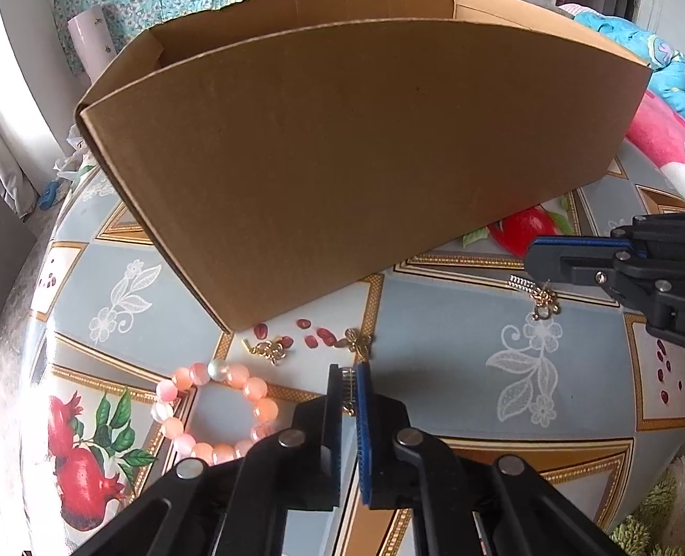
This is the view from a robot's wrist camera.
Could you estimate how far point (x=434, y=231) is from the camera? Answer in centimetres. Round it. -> 15
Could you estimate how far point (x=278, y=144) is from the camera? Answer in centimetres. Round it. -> 8
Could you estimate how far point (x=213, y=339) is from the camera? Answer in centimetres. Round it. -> 14
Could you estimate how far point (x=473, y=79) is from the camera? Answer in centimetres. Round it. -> 8
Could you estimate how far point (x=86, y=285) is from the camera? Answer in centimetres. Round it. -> 16
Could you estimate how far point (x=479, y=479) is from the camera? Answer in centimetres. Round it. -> 6
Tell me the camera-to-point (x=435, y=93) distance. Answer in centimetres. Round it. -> 8
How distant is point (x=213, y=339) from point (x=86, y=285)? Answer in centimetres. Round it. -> 11
